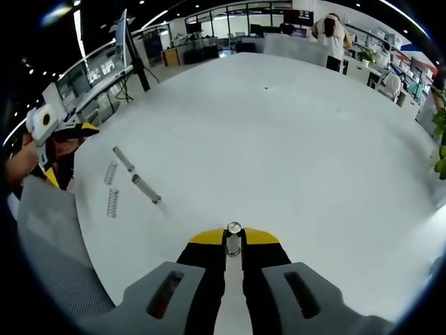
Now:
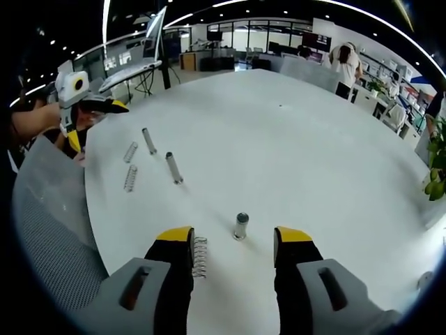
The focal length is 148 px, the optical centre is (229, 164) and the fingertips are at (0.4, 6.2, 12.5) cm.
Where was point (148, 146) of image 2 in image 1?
[125, 164]
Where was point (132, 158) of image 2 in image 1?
[113, 179]
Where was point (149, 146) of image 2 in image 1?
[125, 163]
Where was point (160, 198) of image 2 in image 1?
[142, 221]
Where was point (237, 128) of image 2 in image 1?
[220, 122]
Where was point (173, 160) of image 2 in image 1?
[143, 181]
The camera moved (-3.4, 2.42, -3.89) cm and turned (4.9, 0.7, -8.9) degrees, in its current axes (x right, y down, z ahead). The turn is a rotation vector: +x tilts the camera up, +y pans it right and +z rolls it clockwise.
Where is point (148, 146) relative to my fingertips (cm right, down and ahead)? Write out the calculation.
In image 1: (125, 164)
Lens distortion: too large to triangulate
Estimated depth ≈ 26.3 cm
Right of the camera ≈ -16.2 cm
Down from the camera ≈ -3.6 cm
From the fingertips = (right, down, depth) − fingertips = (-16.2, -3.6, 26.3) − (0.4, 6.2, 12.5) = (-16.6, -9.8, 13.8) cm
Between the fingers? no
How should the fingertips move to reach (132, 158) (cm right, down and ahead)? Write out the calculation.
In image 1: (113, 179)
Lens distortion: too large to triangulate
Estimated depth ≈ 26.7 cm
Right of the camera ≈ -20.7 cm
Down from the camera ≈ -1.3 cm
From the fingertips = (right, down, depth) − fingertips = (-20.7, -1.3, 26.7) − (0.4, 6.2, 12.5) = (-21.1, -7.5, 14.2) cm
Between the fingers? no
